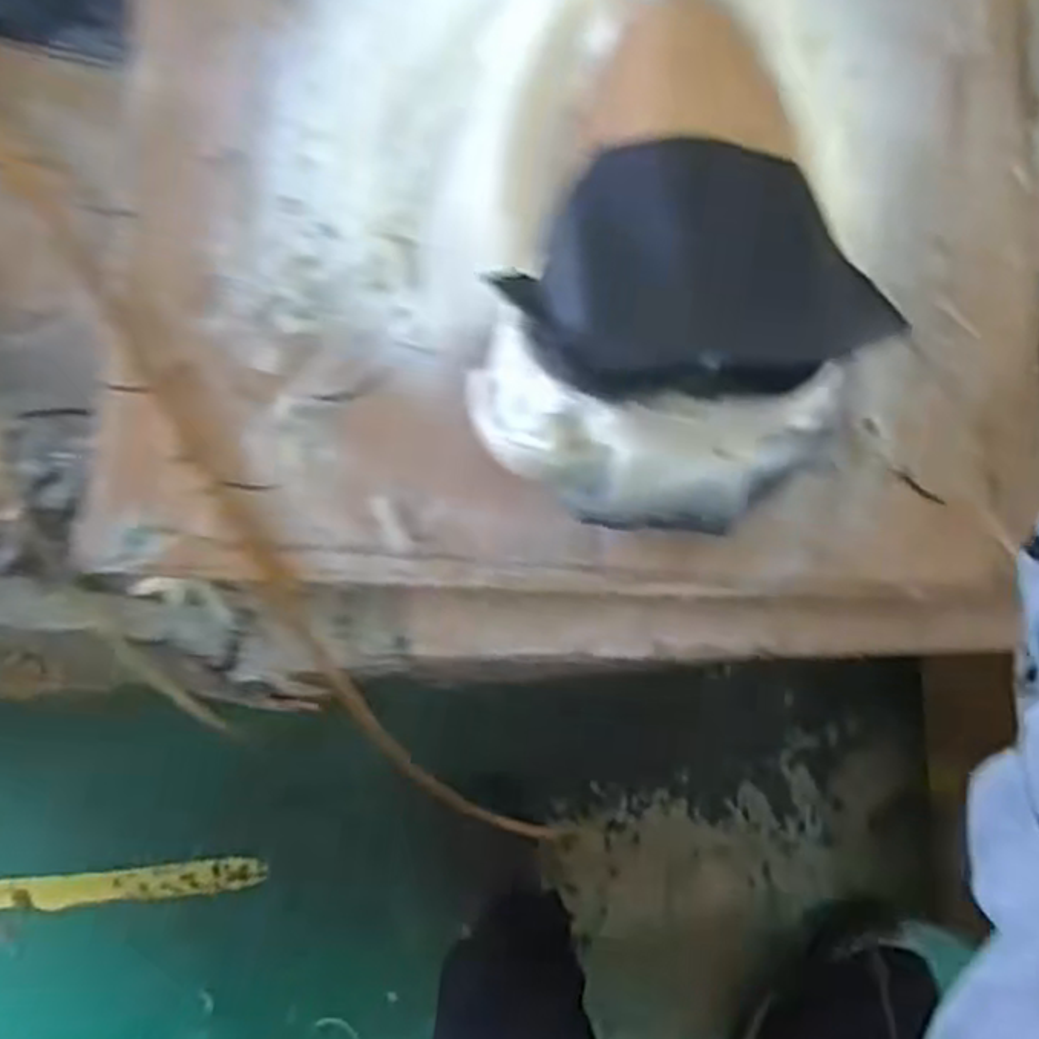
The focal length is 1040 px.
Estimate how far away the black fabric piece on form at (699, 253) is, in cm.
56.1
